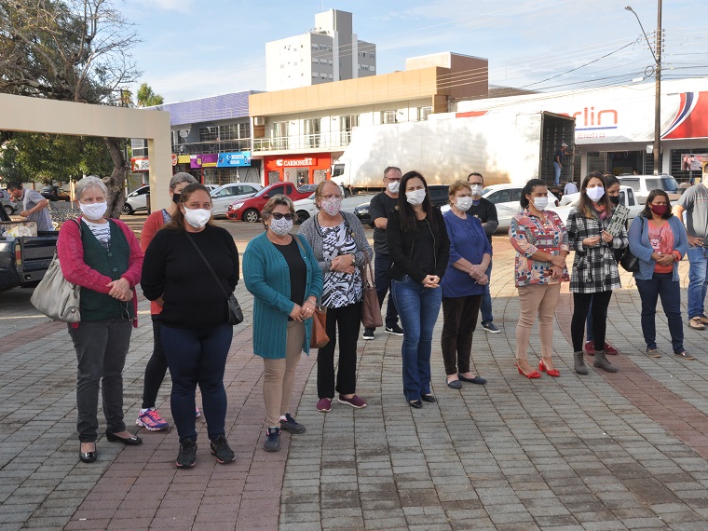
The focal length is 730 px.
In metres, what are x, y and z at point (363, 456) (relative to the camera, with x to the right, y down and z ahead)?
(0.06, 1.26, 4.82)

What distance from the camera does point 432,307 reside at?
5.86m

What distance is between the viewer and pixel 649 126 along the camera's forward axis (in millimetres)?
31309

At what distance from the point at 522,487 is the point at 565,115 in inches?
859

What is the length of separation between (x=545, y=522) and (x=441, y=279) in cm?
236

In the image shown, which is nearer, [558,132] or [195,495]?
[195,495]

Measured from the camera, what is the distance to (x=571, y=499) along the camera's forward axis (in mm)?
4113

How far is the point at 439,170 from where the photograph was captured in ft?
89.4

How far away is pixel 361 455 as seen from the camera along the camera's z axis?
4.83m

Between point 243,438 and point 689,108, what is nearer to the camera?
point 243,438

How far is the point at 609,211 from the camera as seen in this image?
6918 mm

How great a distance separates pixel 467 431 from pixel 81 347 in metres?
2.72

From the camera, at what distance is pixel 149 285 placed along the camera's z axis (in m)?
4.44

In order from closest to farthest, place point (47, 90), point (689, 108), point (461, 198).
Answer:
point (461, 198) → point (47, 90) → point (689, 108)

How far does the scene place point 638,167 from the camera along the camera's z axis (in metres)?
33.6

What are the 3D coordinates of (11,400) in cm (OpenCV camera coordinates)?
(-286, 112, 611)

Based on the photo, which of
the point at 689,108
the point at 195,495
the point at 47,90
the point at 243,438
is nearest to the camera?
the point at 195,495

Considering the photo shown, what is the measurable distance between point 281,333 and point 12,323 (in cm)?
627

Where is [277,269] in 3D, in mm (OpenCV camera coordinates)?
(-508, 28, 4828)

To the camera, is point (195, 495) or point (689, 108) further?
point (689, 108)

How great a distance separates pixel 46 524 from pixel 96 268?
158cm

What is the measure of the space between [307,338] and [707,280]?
5.79 meters

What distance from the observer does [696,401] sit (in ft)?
19.4
